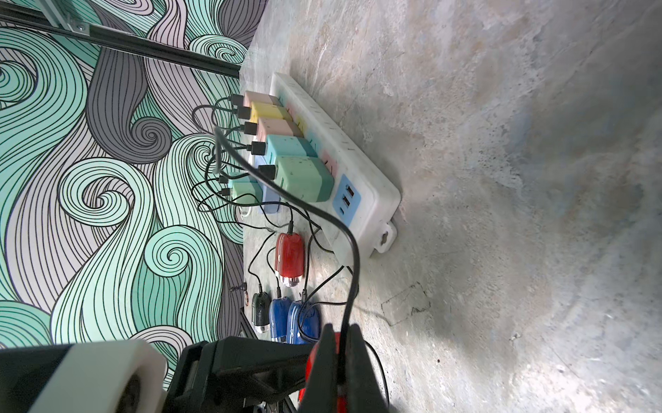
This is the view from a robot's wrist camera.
What is the distance between the camera and pixel (515,347)?
A) 19.6cm
B) 7.7cm
C) 12.3cm
-> C) 12.3cm
What's the distance to pixel (545,310) from the camera position?
A) 5.9cm
B) 40.7cm
C) 21.4cm
D) 11.2cm
-> D) 11.2cm
Give the 3D distance separating pixel (83,271) and pixel (545,310).
A) 86.3cm
B) 181.1cm
C) 19.6cm
D) 41.1cm
-> A) 86.3cm
Figure out whether pixel (311,279) or pixel (141,89) is nearer the camera.
A) pixel (311,279)
B) pixel (141,89)
-> A) pixel (311,279)
Please give distance of pixel (311,279) from pixel (313,186).
A) 7.8cm
B) 15.4cm
-> B) 15.4cm
Less than 100cm between the lens and pixel (83,271)?
A) No
B) Yes
-> B) Yes
